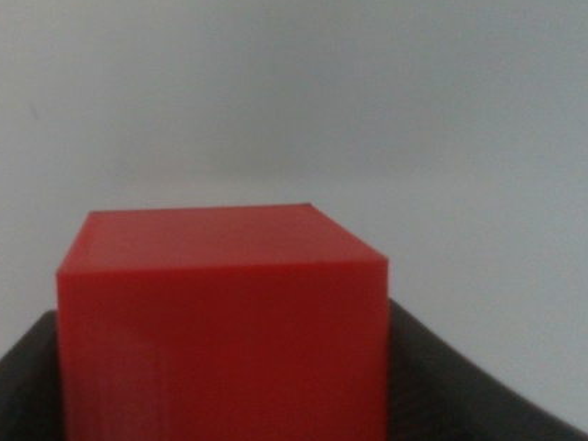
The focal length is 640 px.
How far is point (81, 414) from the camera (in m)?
0.098
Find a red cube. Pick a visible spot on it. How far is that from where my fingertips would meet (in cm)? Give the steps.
Where the fingertips would meet: pixel (232, 349), depth ≈ 11.9 cm
Red cube: pixel (223, 299), depth ≈ 9.8 cm
Ahead = object depth - fingertip depth = 9.8 - 11.9 = -2.1 cm
Right of the fingertips ≈ -0.2 cm
Down from the fingertips ≈ -1.3 cm
Total distance = √(ahead² + right² + down²) = √((-2.1)² + (-0.2)² + (-1.3)²) = 2.5 cm
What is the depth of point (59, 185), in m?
0.186
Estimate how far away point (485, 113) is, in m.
0.195
